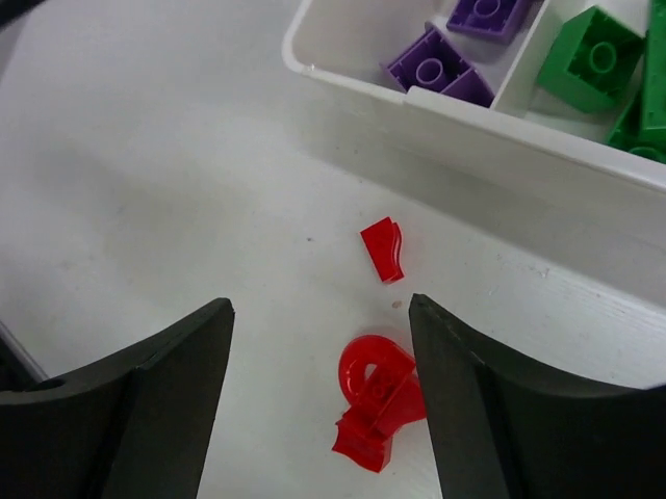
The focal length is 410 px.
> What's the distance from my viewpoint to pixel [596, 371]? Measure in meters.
Its depth is about 0.190 meters.
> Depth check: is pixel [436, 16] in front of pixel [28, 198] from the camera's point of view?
Yep
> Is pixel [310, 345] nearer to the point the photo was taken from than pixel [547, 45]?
Nope
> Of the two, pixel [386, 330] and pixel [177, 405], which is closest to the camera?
Pixel [177, 405] is closest.
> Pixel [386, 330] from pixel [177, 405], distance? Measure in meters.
Roughly 0.152 meters.
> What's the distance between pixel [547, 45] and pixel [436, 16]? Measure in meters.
The distance is about 0.085 meters.
